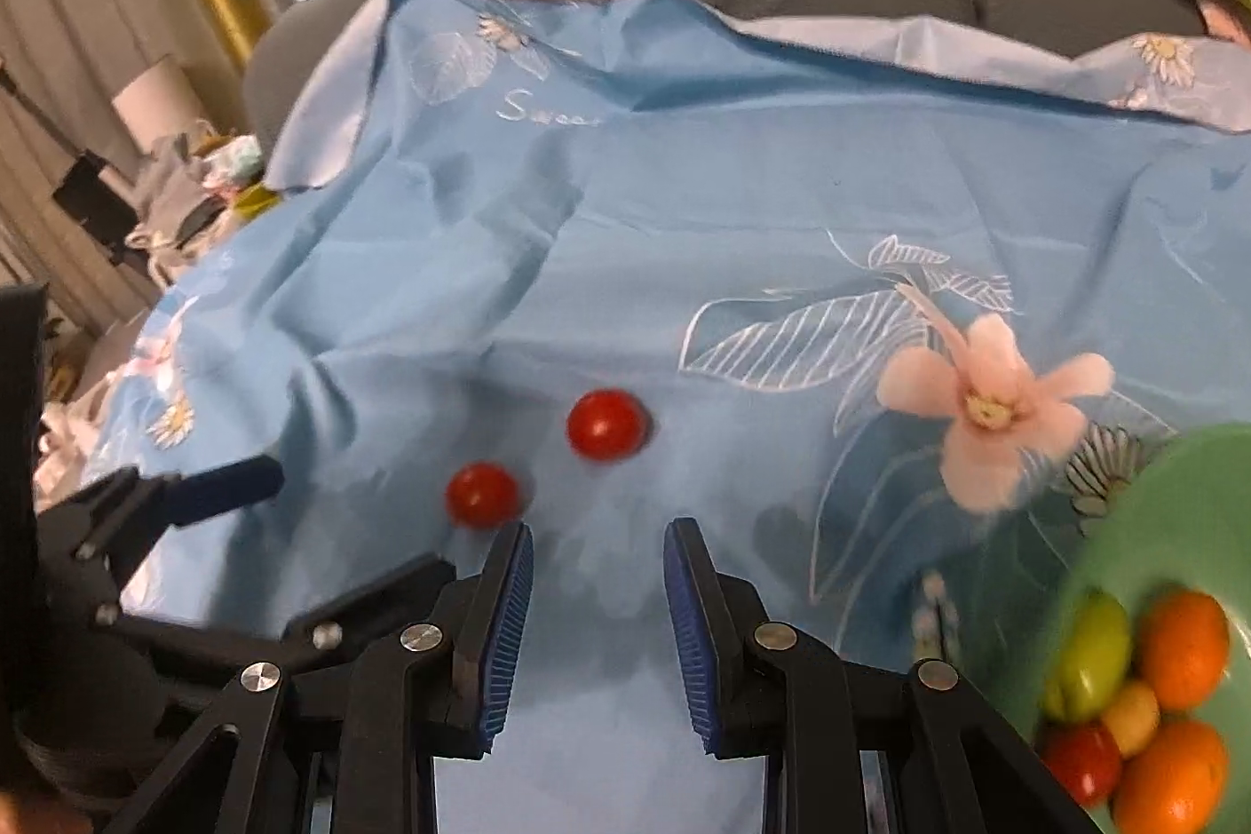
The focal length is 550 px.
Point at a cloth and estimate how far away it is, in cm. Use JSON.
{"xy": [682, 210], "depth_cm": 29.6}
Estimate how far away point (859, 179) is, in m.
0.279
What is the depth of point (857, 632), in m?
0.150
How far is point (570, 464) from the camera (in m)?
0.221
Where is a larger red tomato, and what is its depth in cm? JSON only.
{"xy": [607, 423], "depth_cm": 20.4}
